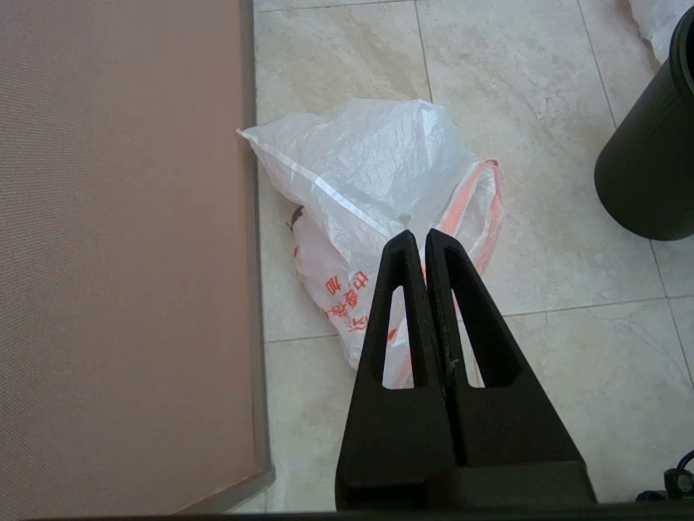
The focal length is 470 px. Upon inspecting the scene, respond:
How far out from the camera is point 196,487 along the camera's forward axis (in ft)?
1.454

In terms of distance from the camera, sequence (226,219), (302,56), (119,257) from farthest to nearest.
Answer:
(302,56) > (226,219) > (119,257)

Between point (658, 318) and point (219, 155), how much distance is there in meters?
0.657

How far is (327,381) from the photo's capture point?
64.2cm

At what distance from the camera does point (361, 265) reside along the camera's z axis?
556mm

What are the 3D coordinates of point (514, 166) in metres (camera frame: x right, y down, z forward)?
(0.275, -0.155, 0.761)

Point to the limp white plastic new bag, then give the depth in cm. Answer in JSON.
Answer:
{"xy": [368, 188], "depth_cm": 57.2}

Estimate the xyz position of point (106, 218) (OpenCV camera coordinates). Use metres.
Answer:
(-0.180, -0.032, 0.369)

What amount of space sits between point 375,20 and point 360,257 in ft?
1.805

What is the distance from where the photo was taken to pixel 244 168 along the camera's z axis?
682 millimetres

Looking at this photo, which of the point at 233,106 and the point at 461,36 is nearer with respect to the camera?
the point at 233,106

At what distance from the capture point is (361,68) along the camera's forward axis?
84.3 cm

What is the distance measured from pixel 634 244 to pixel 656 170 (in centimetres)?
16.9

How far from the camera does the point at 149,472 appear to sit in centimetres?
37.8

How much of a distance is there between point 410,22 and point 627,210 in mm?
516

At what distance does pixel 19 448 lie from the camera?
271mm

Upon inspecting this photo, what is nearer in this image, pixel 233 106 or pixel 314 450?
pixel 314 450

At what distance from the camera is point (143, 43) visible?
18.14 inches
